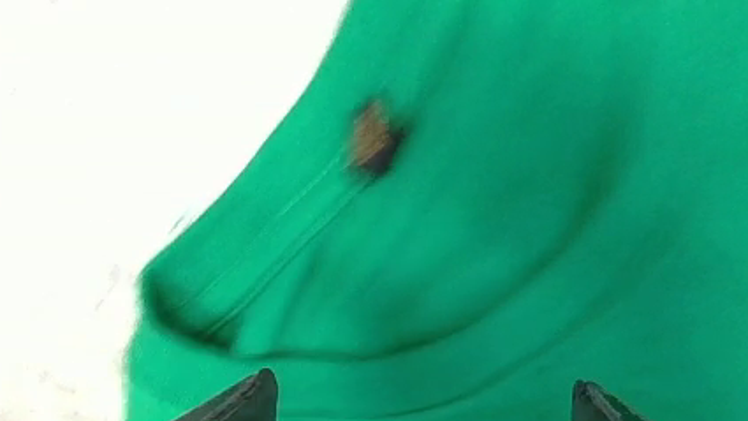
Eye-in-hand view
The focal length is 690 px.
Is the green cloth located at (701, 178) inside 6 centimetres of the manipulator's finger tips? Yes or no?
No
